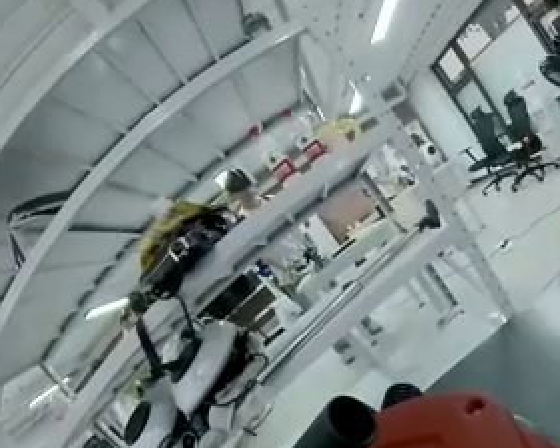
| pixel [467, 411] depth estimate | 129 mm |
| less depth (pixel [202, 156] vs pixel [405, 150]) | pixel [405, 150] |
| spatial distance pixel [405, 150] to pixel [202, 156] | 887 mm |
| pixel [477, 68]/pixel [280, 379] farther from lens | pixel [477, 68] |
| depth of pixel [337, 257] | 1530 mm |
| pixel [545, 411] distance to camera | 367 mm |
